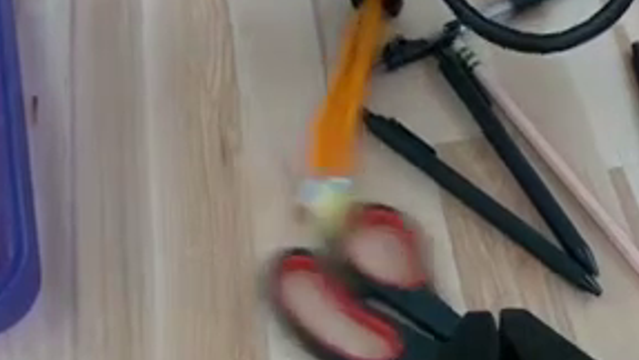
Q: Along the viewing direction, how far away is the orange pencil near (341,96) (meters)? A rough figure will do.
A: Around 0.36 meters.
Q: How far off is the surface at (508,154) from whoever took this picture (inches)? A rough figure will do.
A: It's 14 inches away.
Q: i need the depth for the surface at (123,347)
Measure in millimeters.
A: Somewhere near 304 millimeters.
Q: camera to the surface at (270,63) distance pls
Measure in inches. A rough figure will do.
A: Depth: 15 inches.
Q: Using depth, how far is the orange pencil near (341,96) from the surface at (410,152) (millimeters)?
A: 44 millimeters
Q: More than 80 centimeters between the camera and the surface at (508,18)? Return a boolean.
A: false
